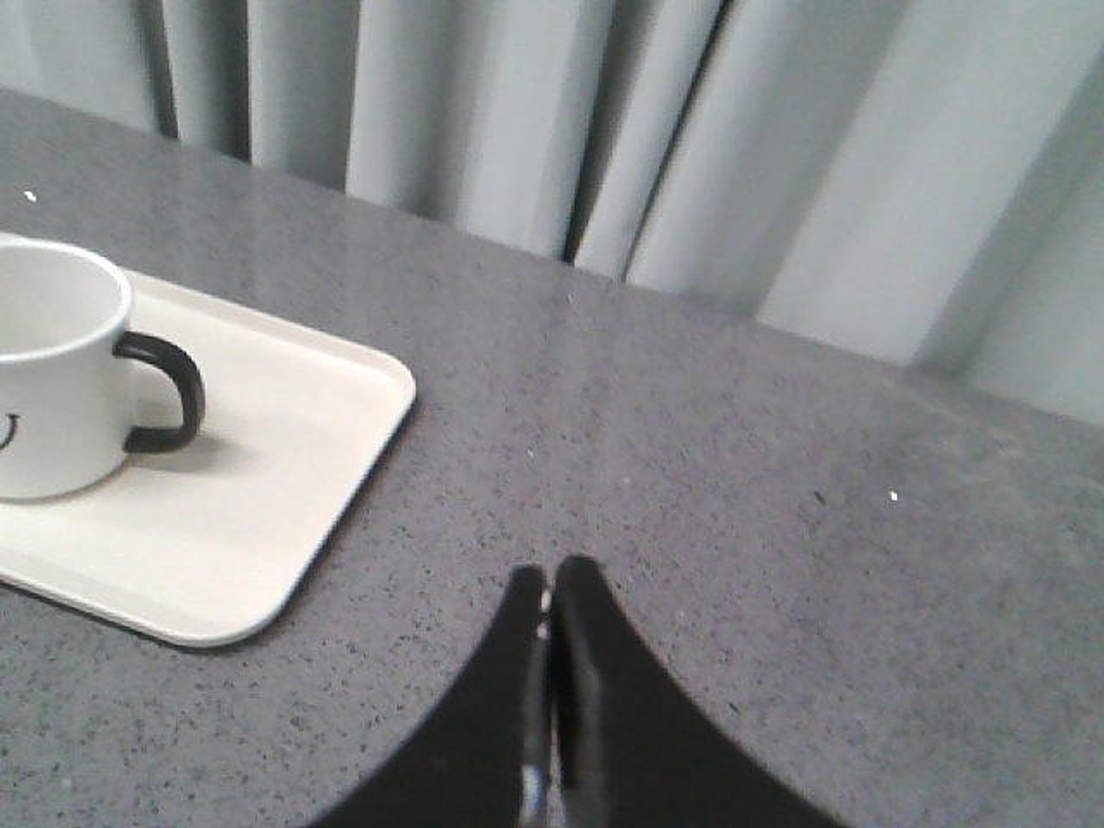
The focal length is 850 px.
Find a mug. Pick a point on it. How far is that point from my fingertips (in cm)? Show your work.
Where the fingertips would meet: at (568, 627), depth ≈ 11.7 cm
Mug: at (71, 432), depth ≈ 38.2 cm
Forward = object depth − fingertip depth = 38.2 − 11.7 = 26.5 cm
Right of the fingertips ≈ -21.5 cm
Down from the fingertips ≈ -1.5 cm
Total distance = √(forward² + right² + down²) = √(26.5² + (-21.5)² + (-1.5)²) = 34.2 cm
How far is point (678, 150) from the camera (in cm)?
62.4
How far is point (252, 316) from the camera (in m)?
0.524
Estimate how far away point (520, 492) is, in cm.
47.2
